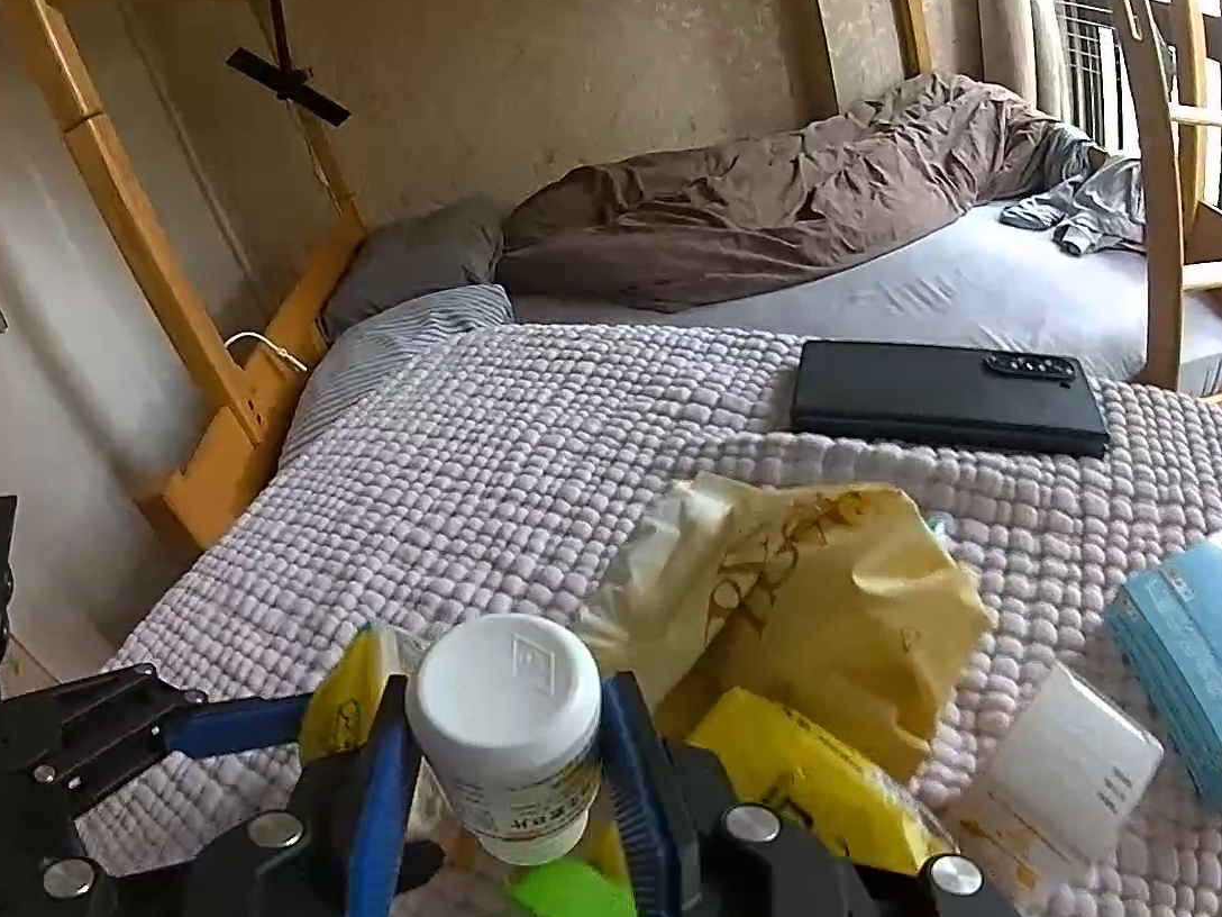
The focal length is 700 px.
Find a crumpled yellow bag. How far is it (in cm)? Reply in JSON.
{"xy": [818, 611], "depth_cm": 14.9}
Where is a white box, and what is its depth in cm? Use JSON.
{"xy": [1054, 788], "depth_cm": 10.5}
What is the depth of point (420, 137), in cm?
202.5
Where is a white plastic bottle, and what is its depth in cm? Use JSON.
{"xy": [505, 734], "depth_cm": 10.2}
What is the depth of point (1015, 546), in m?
0.218
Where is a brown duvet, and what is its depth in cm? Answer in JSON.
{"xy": [773, 194], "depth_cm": 145.6}
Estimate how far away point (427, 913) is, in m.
0.192
